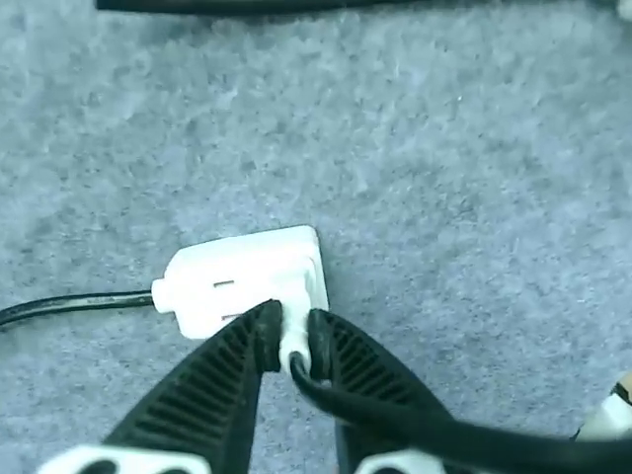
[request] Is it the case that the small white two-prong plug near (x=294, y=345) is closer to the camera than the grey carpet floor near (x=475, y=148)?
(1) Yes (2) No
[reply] 1
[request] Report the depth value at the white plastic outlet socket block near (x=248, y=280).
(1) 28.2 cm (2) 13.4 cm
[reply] 2
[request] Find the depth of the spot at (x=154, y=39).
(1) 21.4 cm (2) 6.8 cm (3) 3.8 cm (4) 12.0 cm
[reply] 4
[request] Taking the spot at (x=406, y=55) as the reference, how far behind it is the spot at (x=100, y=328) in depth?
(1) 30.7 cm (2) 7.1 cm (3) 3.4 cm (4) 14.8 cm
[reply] 3
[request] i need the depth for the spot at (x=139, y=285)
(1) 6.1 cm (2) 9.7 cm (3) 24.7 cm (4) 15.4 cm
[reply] 4
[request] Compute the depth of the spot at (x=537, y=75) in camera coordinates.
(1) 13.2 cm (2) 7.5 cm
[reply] 1
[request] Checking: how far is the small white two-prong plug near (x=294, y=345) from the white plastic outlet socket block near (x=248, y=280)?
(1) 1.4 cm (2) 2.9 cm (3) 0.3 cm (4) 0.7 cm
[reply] 2
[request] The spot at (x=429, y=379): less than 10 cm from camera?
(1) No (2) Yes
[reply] 1
